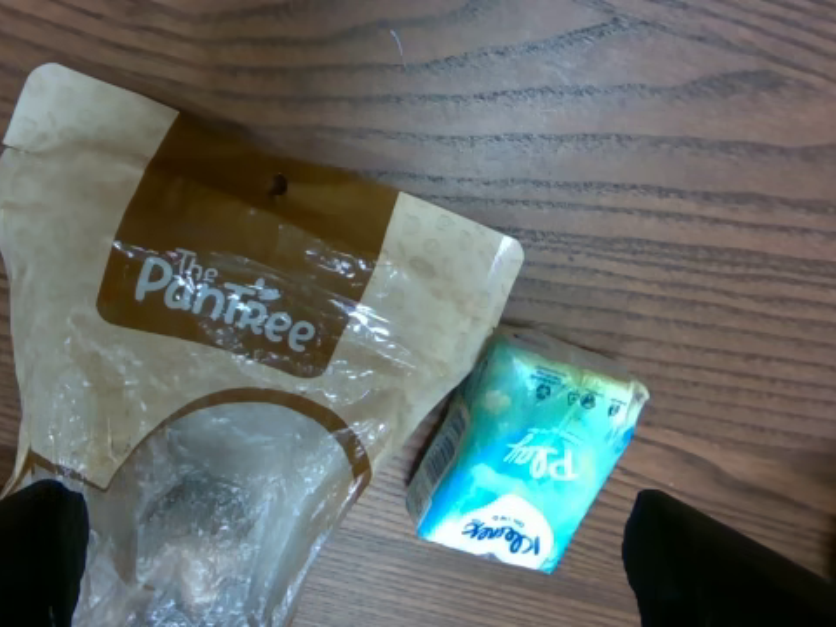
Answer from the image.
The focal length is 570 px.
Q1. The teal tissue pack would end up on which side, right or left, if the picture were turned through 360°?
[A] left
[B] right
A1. B

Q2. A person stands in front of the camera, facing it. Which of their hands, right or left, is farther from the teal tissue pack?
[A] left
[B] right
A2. B

